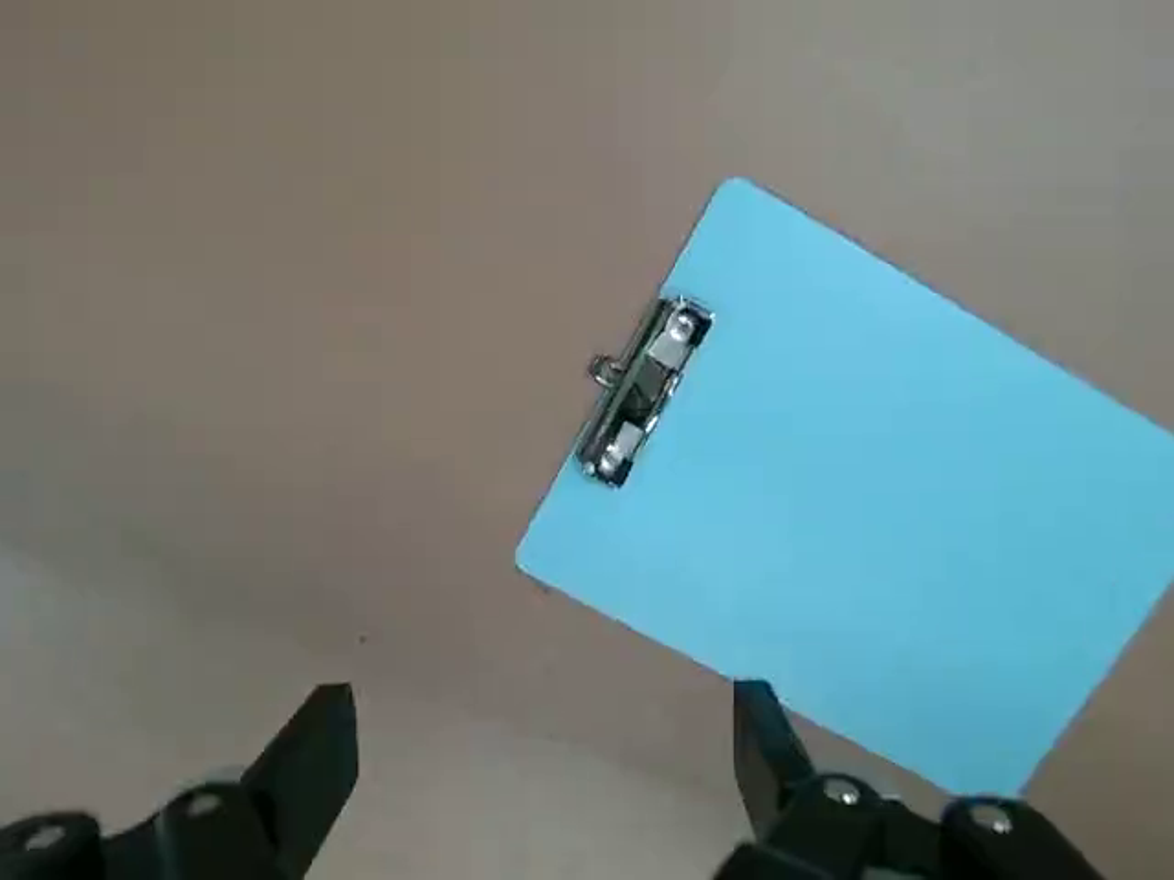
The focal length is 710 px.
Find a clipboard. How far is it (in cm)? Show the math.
Location: (864, 514)
Edge pixels: (605, 358), (1112, 661)
Size in the image = sqrt((1112 - 605)^2 + (661 - 358)^2) = 591 px
Physical size: about 31.7 cm
Distance from the camera = focal length * physical size / size in the image = 710 * 31.7 / 591 = 38.1 cm
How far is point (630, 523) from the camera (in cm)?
36.4
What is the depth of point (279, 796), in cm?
10.8
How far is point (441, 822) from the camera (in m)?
0.391
